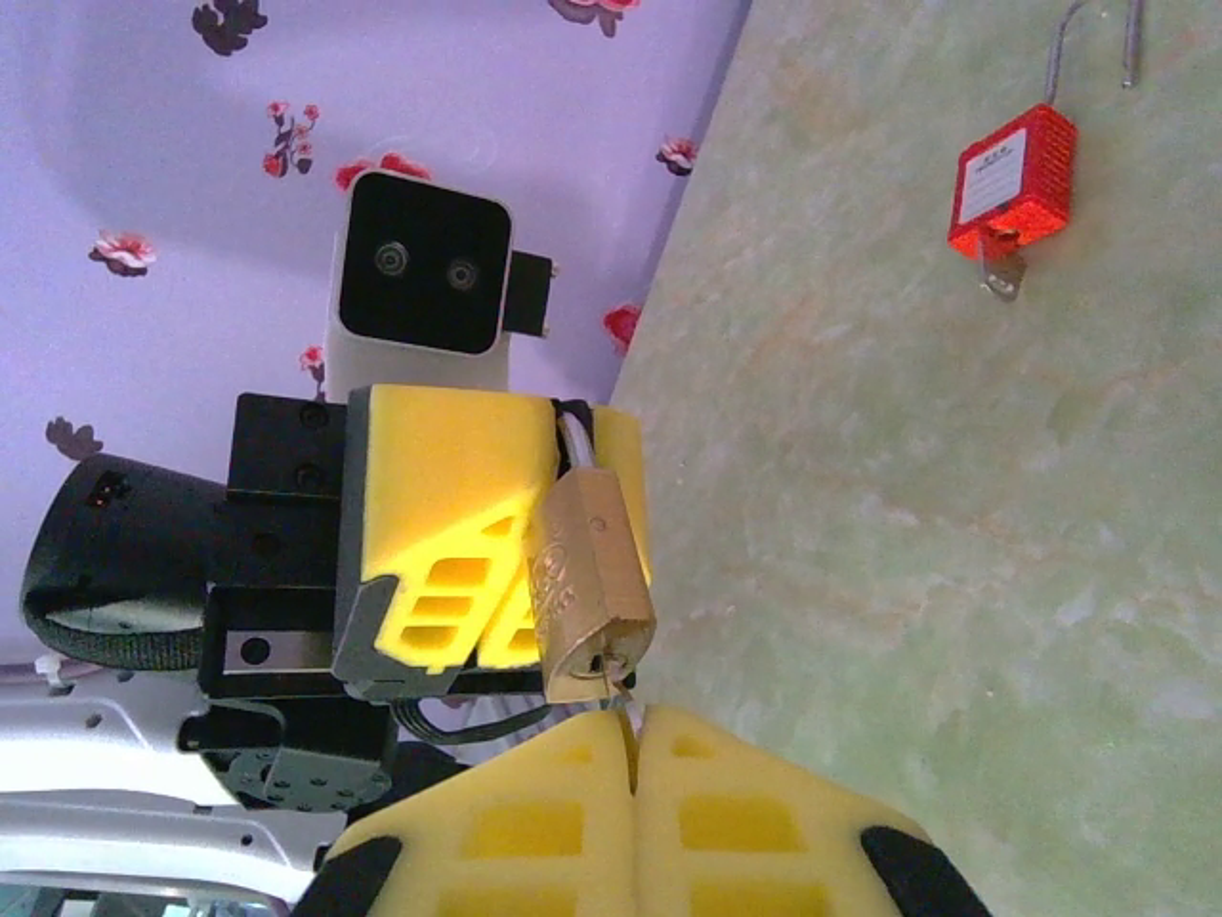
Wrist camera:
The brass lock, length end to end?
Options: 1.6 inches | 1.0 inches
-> 1.6 inches
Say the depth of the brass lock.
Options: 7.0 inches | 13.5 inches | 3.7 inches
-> 3.7 inches
